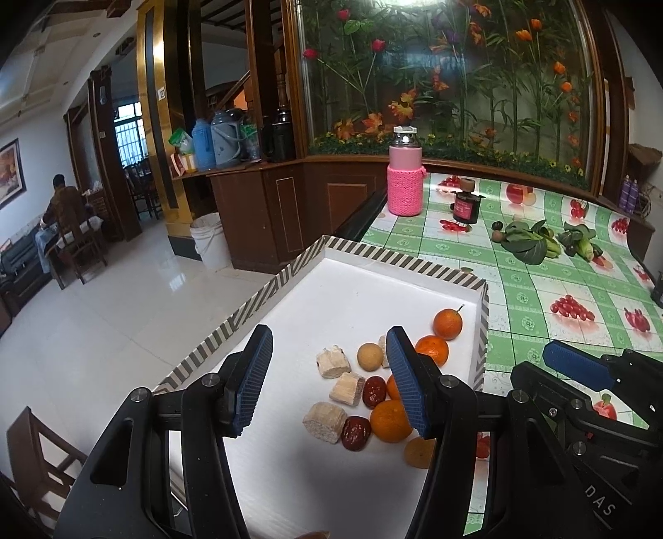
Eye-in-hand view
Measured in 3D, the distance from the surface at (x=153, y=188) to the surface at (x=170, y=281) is two hundred forty-three centimetres.
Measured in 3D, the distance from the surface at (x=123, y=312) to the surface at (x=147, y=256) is ninety centimetres.
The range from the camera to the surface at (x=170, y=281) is one hundred seventy-five centimetres.
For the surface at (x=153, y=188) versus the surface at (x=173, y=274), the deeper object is the surface at (x=153, y=188).
